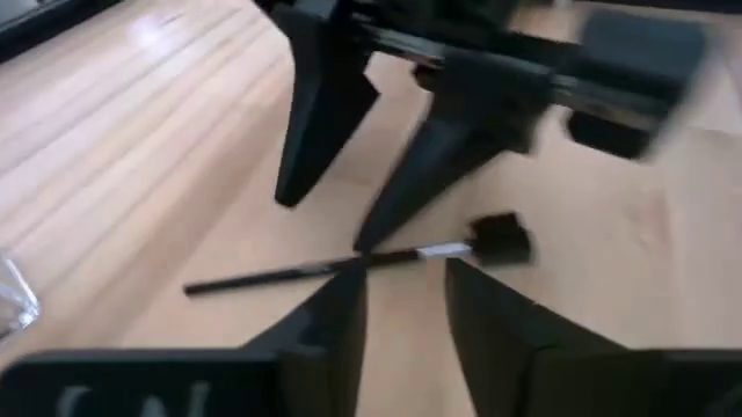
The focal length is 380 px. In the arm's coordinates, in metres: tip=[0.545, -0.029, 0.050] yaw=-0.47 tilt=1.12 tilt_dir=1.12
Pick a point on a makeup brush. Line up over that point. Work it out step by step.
Makeup brush: at (499, 243)
Going straight down, the gripper lands at: (405, 347)
Error right in the image ≈ 0.043 m
Error up in the image ≈ 0.043 m
Image right, in the arm's axes = (cos(yaw), sin(yaw)) = (cos(-0.47), sin(-0.47)) = (0.892, -0.453)
Image up, in the arm's axes = (-sin(yaw), cos(yaw)) = (0.453, 0.892)
Move = error right · image right + error up · image up = 0.043 · (0.892, -0.453) + 0.043 · (0.453, 0.892) = (0.058, 0.019) m
Goal = tip + move = (0.545, -0.029) + (0.058, 0.019) = (0.603, -0.010) m
Length of the move = √(0.058² + 0.019²) = 0.061 m
Lined up before the move (within 0.02 m)? 0.061 ≥ 0.02, so no
